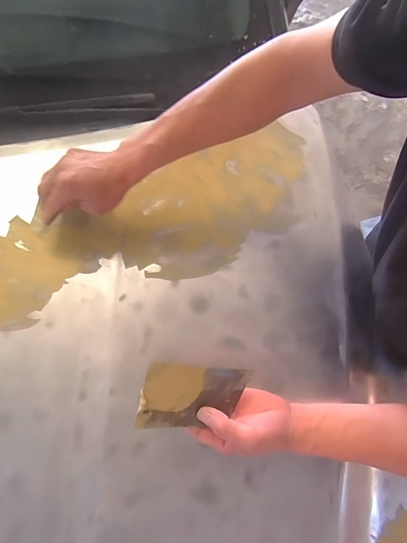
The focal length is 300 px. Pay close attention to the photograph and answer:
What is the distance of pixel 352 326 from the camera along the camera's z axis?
0.485 meters

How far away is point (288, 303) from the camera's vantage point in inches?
18.94

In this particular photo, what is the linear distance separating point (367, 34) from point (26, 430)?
571 millimetres

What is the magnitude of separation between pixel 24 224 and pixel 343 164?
6.370 ft

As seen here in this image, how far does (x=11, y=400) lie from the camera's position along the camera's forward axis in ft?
1.315

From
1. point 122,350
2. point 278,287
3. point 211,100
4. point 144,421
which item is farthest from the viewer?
point 278,287

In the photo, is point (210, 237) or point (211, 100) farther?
point (210, 237)

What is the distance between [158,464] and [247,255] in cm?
33.2

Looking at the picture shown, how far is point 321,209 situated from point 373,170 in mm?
1579

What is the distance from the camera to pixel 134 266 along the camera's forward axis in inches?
18.71

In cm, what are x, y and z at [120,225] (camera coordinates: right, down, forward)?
(-13.8, -7.6, 49.2)

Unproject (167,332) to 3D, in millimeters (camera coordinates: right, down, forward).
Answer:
(-54, 91, 449)

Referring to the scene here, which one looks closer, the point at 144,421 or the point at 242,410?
the point at 144,421

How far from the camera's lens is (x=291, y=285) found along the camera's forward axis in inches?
19.33

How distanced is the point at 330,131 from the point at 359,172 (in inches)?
12.51

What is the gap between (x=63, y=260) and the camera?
1.545 feet

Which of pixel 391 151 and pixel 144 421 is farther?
pixel 391 151

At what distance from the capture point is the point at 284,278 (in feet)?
1.624

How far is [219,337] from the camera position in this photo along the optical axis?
45.9cm

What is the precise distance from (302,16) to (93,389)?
283.4 cm

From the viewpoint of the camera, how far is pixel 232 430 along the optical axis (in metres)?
0.345

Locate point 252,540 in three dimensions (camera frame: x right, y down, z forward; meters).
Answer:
(0.063, 0.349, 0.386)

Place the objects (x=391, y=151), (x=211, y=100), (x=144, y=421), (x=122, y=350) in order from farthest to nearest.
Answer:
(x=391, y=151) > (x=122, y=350) > (x=211, y=100) > (x=144, y=421)
